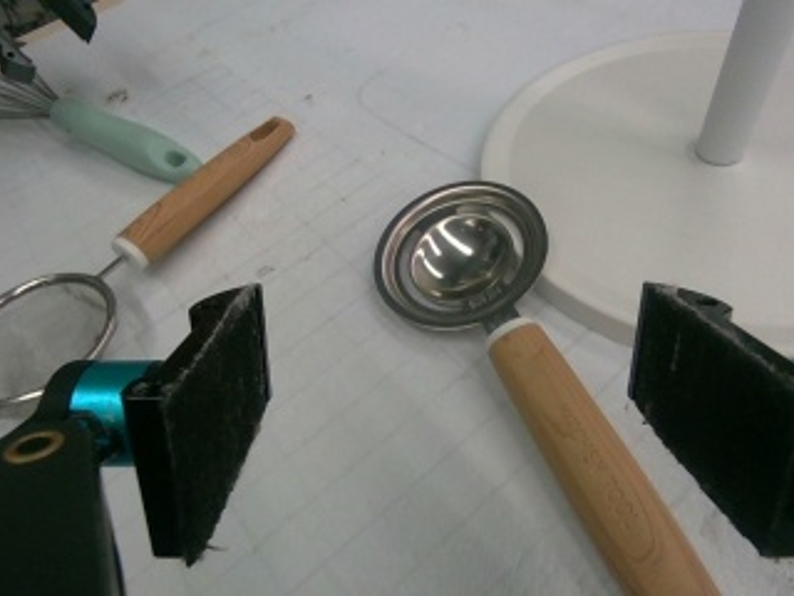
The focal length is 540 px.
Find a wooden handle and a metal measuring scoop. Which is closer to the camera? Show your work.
Wooden handle: pixel (581, 448), depth ~ 16.1 cm
Metal measuring scoop: pixel (465, 254), depth ~ 22.5 cm
Comparison: 16.1 < 22.5
Closer to the camera: wooden handle
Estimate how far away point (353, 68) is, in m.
0.358
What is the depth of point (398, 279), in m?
0.227
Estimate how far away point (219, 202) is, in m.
0.278
